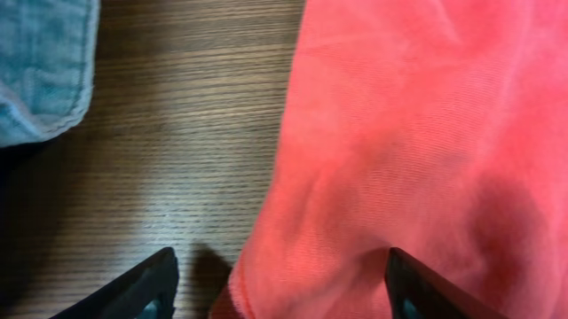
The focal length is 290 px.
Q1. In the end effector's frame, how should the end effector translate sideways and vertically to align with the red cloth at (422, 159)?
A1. Right 5.4 cm / up 2.5 cm

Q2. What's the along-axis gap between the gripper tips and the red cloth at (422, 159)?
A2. About 2.8 cm

